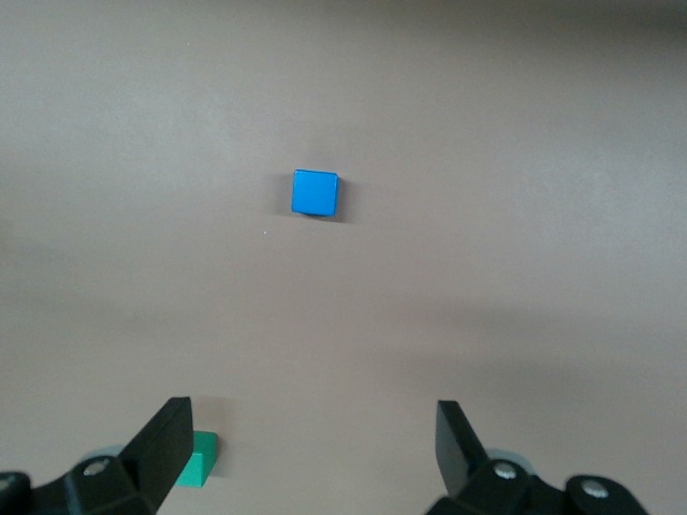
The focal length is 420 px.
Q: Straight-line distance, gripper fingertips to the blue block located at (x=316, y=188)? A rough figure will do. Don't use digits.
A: three hundred forty-six millimetres
